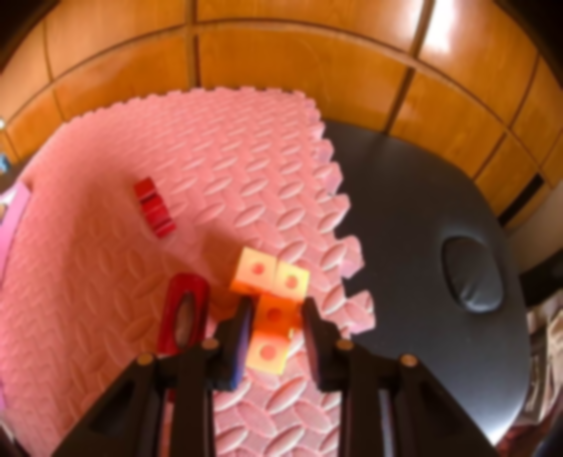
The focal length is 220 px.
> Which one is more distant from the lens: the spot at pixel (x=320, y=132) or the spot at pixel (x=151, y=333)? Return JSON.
{"estimate": "spot at pixel (x=320, y=132)"}
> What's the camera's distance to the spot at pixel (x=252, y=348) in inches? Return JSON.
{"estimate_in": 4.1}
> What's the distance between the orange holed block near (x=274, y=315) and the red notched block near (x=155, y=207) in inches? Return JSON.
{"estimate_in": 3.9}
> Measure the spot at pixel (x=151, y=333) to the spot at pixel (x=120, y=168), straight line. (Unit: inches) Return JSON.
{"estimate_in": 7.3}
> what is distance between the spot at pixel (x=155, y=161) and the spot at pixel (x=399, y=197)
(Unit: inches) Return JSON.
{"estimate_in": 11.4}
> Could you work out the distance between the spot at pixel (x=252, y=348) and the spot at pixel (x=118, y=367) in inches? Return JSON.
{"estimate_in": 3.7}
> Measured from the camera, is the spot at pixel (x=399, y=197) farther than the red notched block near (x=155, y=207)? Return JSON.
{"estimate": true}
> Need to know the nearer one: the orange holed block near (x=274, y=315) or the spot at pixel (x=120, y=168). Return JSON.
{"estimate": "orange holed block near (x=274, y=315)"}
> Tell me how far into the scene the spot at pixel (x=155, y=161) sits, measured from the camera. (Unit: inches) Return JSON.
{"estimate_in": 7.5}
